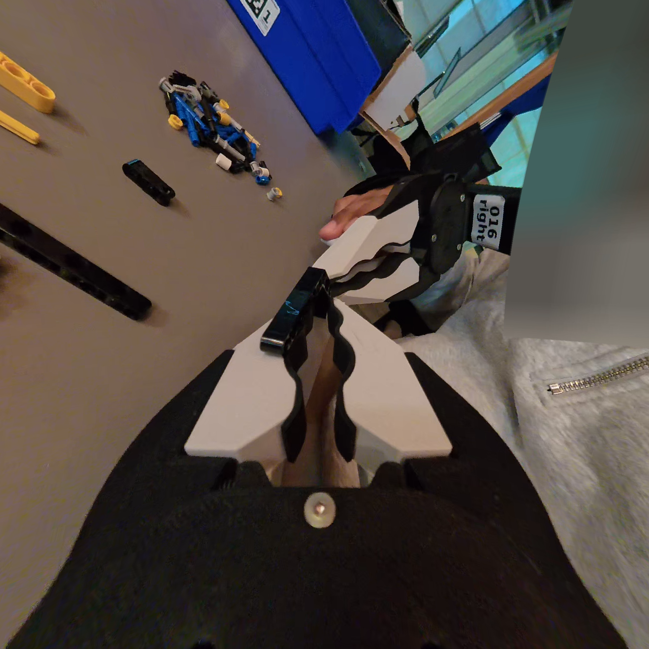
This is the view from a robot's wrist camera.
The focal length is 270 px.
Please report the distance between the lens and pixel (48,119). 11.7 centimetres.
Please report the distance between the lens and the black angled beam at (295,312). 10.2 centimetres.
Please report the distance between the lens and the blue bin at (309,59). 31.9 centimetres.
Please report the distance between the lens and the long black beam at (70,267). 9.7 centimetres.
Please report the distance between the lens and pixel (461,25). 465.3 centimetres.
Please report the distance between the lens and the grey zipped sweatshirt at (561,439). 17.2 centimetres.
